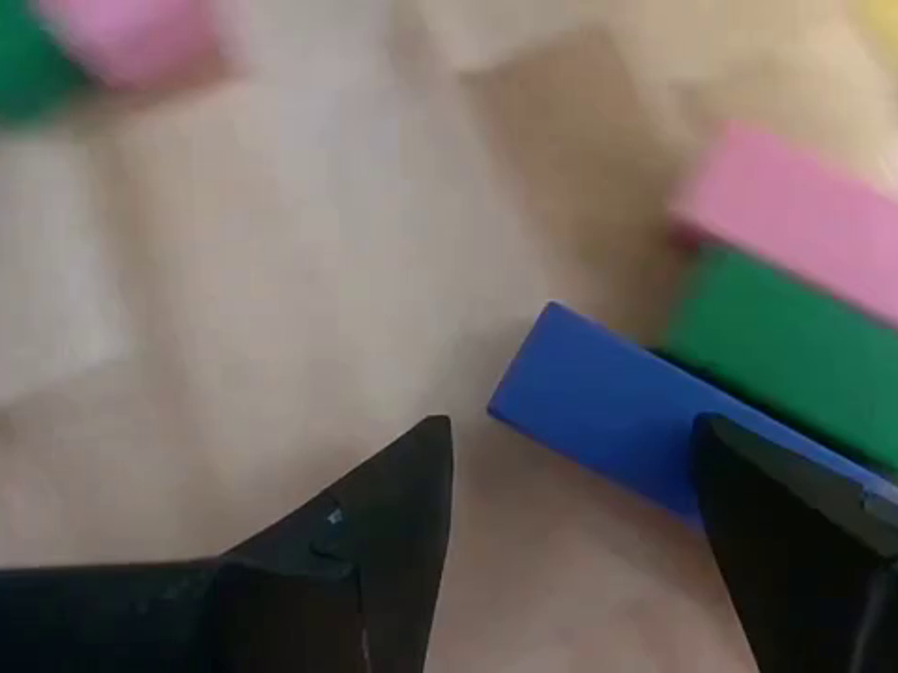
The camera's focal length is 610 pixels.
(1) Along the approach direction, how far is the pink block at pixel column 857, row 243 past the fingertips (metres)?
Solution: I'd say 0.005 m.
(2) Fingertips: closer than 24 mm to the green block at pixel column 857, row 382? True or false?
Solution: false
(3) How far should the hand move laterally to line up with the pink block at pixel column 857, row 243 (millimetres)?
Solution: Just about 45 mm to the right.
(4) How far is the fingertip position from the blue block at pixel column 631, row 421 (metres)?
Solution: About 0.013 m straight-line.
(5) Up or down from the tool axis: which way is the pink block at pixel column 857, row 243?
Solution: It's up in the gripper's frame.
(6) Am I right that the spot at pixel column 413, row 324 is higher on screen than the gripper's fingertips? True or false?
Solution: True.
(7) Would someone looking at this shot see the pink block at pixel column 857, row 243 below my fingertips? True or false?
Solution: False.
